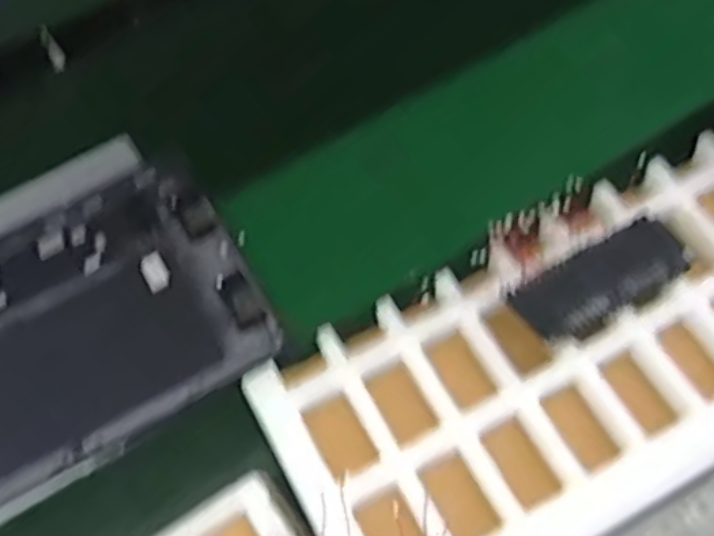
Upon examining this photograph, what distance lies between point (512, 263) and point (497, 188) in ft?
0.98

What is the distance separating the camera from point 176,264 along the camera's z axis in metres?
0.49

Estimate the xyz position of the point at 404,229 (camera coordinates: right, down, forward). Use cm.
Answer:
(4.5, -3.6, 76.0)

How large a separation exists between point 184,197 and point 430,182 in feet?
0.94

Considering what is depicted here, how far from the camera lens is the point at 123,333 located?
1.564 feet

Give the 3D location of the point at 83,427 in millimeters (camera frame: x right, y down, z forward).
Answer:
(-150, 88, 447)

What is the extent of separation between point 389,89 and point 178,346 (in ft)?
1.13

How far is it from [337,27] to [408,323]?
1.217ft

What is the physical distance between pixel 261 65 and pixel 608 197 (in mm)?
393

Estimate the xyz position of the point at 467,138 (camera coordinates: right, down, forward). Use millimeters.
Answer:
(96, -111, 704)

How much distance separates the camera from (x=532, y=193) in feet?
2.30

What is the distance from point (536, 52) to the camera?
0.64 metres

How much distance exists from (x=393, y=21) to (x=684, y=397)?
418 millimetres

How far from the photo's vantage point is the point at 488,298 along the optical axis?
1.362 ft

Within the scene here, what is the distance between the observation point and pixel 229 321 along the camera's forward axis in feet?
1.54

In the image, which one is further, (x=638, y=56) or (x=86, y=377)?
(x=638, y=56)

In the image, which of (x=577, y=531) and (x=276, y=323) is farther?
(x=276, y=323)

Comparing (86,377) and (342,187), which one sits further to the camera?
(342,187)

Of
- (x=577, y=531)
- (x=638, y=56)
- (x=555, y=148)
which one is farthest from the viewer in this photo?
(x=555, y=148)

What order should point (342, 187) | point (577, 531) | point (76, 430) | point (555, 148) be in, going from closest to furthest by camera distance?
point (577, 531) < point (76, 430) < point (555, 148) < point (342, 187)

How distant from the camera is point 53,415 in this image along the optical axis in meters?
0.45

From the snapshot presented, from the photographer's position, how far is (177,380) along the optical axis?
1.498 feet

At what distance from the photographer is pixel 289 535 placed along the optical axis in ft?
1.20
